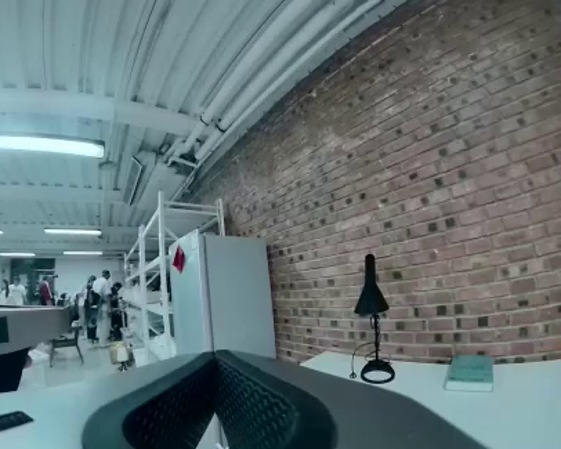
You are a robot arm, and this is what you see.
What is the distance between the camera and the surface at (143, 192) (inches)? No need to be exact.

96in

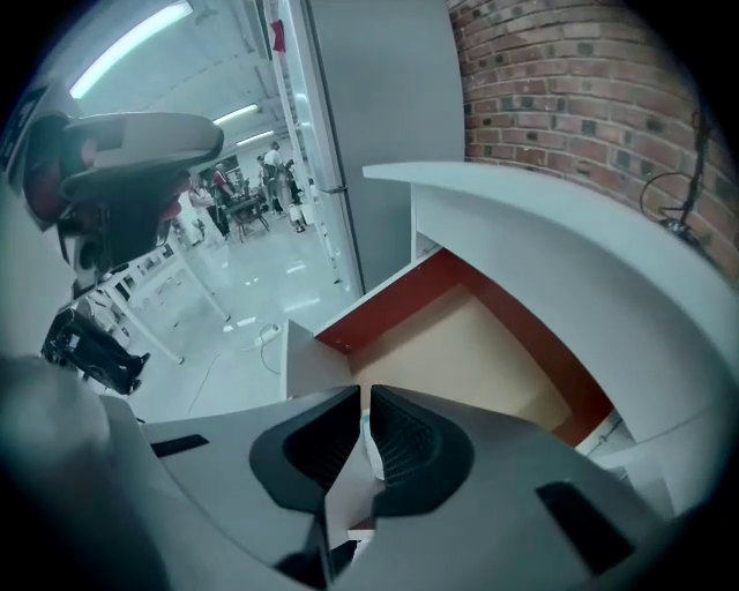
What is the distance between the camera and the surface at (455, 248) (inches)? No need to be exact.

7in

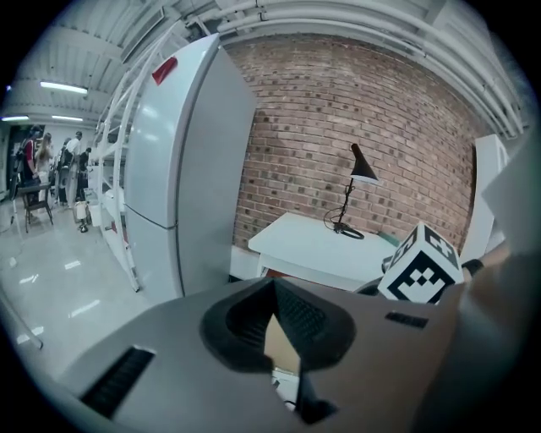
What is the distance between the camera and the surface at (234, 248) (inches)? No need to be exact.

40in

